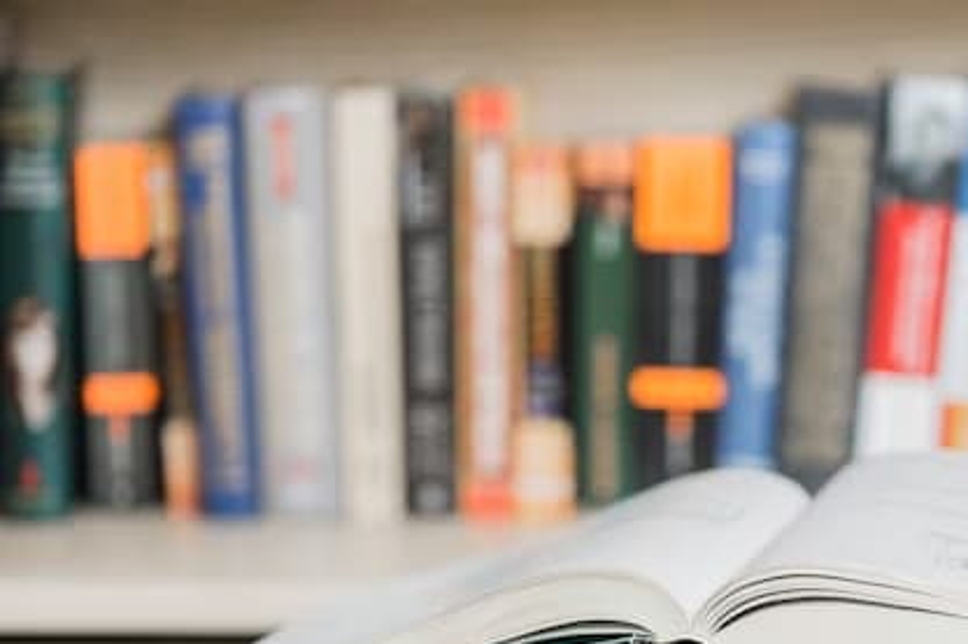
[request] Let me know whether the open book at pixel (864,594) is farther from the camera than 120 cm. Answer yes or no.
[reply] no
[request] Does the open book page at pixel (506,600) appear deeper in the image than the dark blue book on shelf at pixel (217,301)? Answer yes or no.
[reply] no
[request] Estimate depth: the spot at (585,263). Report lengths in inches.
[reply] 65.8 in
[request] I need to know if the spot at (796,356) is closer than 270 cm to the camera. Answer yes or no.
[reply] yes
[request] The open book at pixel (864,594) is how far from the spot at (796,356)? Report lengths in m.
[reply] 0.816 m
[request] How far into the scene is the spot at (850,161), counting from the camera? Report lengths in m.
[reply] 1.643 m
